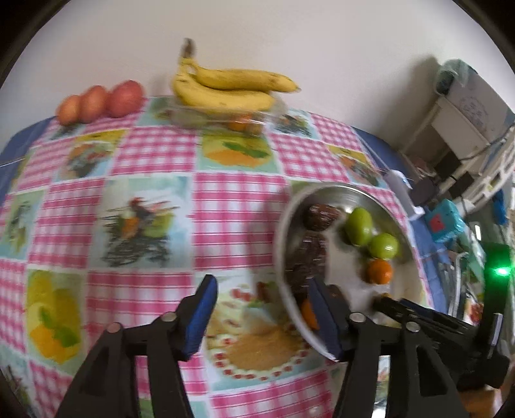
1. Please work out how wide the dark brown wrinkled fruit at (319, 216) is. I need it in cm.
Best guess: 4.2 centimetres.
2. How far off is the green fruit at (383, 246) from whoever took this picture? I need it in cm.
Estimated at 23.2 centimetres.
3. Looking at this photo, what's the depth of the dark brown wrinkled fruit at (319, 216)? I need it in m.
Depth: 0.230 metres.
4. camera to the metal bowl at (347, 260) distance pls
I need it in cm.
24.4 centimetres, roughly.
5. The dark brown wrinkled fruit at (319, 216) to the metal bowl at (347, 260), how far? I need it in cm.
I'd say 7.5 centimetres.
